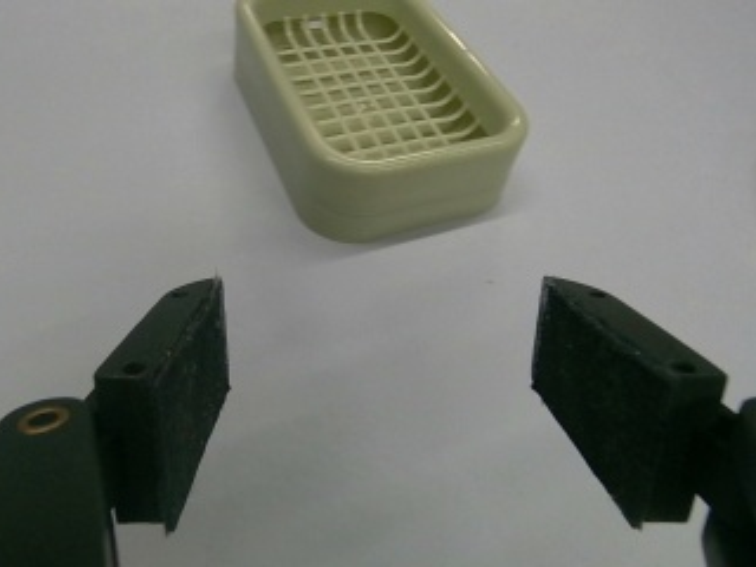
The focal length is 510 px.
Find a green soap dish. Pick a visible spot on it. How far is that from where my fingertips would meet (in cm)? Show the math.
Where the fingertips would meet: pixel (372, 317), depth ≈ 11.4 cm
Green soap dish: pixel (393, 124), depth ≈ 20.3 cm
Forward = object depth - fingertip depth = 20.3 - 11.4 = 8.9 cm
Right of the fingertips ≈ 1.6 cm
Down from the fingertips ≈ -7.1 cm
Straight-line distance = sqrt(forward^2 + right^2 + down^2) = sqrt(8.9^2 + 1.6^2 + (-7.1)^2) = 11.5 cm
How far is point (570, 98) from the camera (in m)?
0.25
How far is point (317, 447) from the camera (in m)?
0.14
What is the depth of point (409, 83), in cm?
21.8
